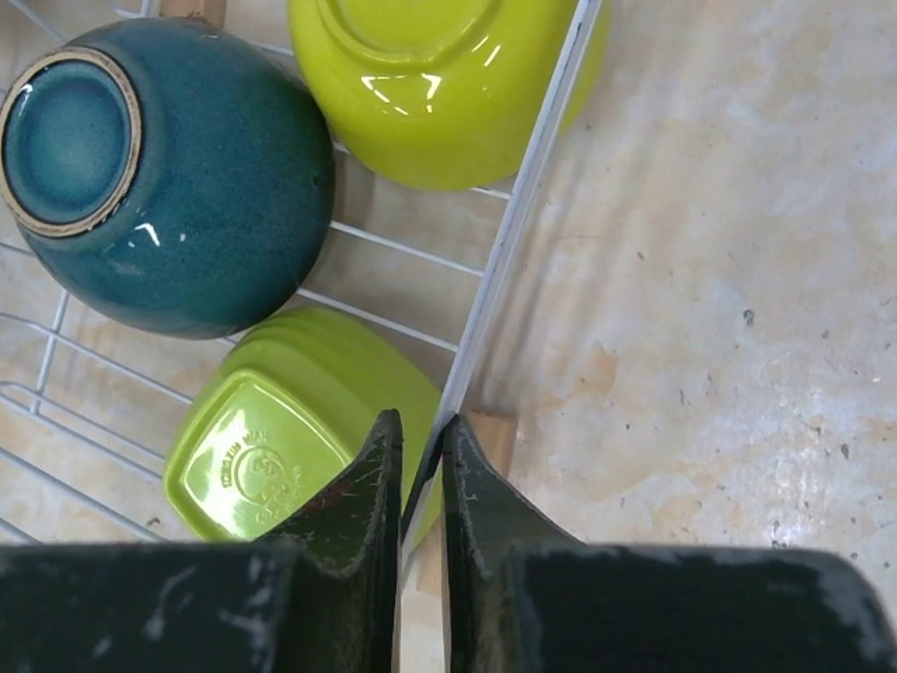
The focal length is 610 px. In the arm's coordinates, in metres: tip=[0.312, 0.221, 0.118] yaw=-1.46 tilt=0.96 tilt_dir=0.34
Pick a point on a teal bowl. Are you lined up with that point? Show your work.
Teal bowl: pixel (164, 160)
Spot straight below the gripper: (507, 404)
Error right in the image ≈ -0.089 m
Error up in the image ≈ 0.076 m
Image right, in the arm's axes = (cos(yaw), sin(yaw)) = (cos(-1.46), sin(-1.46)) = (0.111, -0.994)
Image up, in the arm's axes = (-sin(yaw), cos(yaw)) = (0.994, 0.111)
Move = error right × image right + error up × image up = -0.089 × (0.111, -0.994) + 0.076 × (0.994, 0.111) = (0.066, 0.097) m
Target = tip + move = (0.312, 0.221) + (0.066, 0.097) = (0.378, 0.318) m
Length of the move = √(0.066² + 0.097²) = 0.117 m
Lined up (within 0.02 m)? 0.117 ≥ 0.02, so no
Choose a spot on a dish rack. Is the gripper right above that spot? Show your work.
Dish rack: pixel (44, 393)
Spot straight below the gripper: (507, 404)
Error right in the image ≈ -0.246 m
Error up in the image ≈ 0.000 m
Image right, in the arm's axes = (cos(yaw), sin(yaw)) = (cos(-1.46), sin(-1.46)) = (0.111, -0.994)
Image up, in the arm's axes = (-sin(yaw), cos(yaw)) = (0.994, 0.111)
Move = error right × image right + error up × image up = -0.246 × (0.111, -0.994) + 0.000 × (0.994, 0.111) = (-0.027, 0.245) m
Target = tip + move = (0.312, 0.221) + (-0.027, 0.245) = (0.285, 0.466) m
Length of the move = √((-0.027)² + 0.245²) = 0.246 m
Lined up (within 0.02 m)? 0.246 ≥ 0.02, so no
